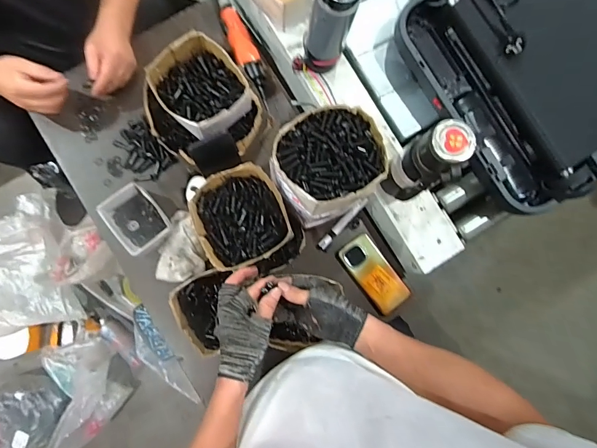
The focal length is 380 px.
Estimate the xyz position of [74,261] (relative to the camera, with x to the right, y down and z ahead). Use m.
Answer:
(-0.587, 0.097, 0.985)

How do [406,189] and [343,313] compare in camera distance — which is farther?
[406,189]

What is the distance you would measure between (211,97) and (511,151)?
61.9 cm

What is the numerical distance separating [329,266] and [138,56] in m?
0.608

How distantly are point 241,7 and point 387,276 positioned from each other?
2.308 ft

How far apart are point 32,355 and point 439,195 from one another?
1.463 meters

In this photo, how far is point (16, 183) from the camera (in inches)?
54.37

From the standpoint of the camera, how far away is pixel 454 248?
0.760 meters

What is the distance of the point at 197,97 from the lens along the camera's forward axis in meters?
0.693

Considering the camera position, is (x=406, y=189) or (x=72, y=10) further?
(x=72, y=10)

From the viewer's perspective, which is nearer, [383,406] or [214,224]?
[383,406]

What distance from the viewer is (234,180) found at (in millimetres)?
676

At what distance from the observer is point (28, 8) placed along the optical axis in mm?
766

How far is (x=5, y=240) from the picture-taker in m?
1.180

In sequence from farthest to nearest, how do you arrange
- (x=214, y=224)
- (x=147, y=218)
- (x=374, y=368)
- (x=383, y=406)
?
1. (x=147, y=218)
2. (x=214, y=224)
3. (x=374, y=368)
4. (x=383, y=406)

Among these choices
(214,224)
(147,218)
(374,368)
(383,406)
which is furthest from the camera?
(147,218)

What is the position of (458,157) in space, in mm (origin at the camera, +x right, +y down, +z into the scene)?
(223, -93, 524)

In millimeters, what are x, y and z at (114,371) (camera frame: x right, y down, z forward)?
(-642, 513, 1312)

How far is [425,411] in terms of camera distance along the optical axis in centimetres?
40.3

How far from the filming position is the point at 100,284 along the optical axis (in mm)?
1303

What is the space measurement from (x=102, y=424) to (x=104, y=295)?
1.391 feet

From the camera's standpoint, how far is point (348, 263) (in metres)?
0.793

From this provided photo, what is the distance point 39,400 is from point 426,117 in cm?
139.7
